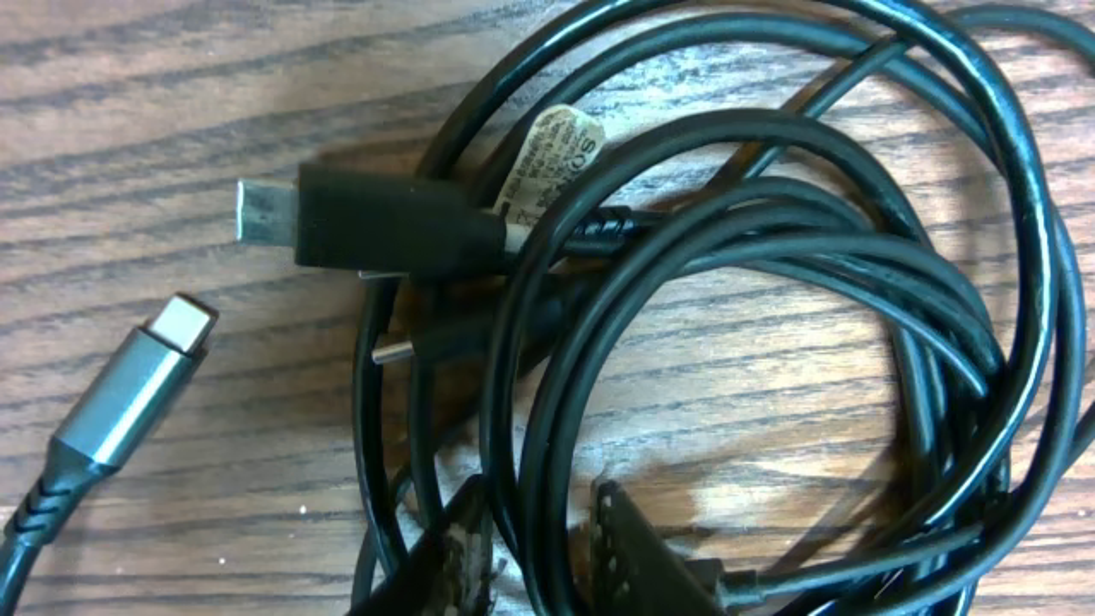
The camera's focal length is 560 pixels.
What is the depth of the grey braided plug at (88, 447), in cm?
8.6
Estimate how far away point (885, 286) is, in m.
0.100
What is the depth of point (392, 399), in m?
0.106
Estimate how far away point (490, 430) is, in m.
0.087
